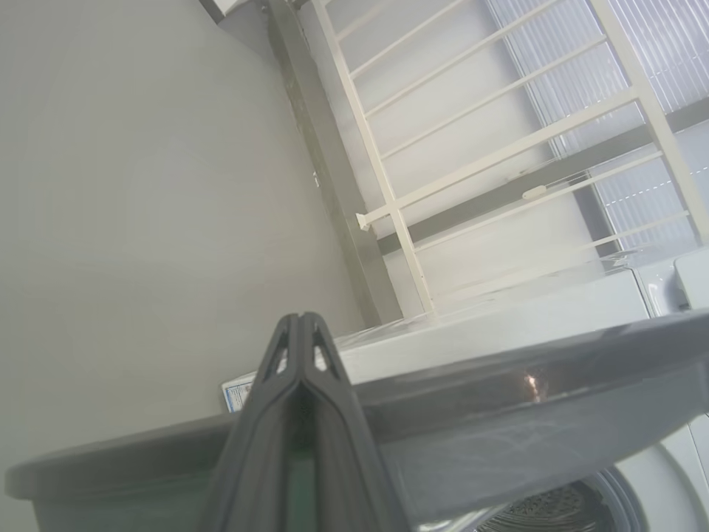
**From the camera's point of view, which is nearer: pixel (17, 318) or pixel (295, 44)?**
pixel (17, 318)

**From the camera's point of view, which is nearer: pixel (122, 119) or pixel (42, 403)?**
pixel (42, 403)

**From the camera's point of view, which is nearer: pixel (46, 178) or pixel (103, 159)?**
pixel (46, 178)

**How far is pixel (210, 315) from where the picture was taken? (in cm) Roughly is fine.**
about 78 centimeters

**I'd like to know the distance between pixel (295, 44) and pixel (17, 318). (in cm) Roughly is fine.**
about 150 centimeters

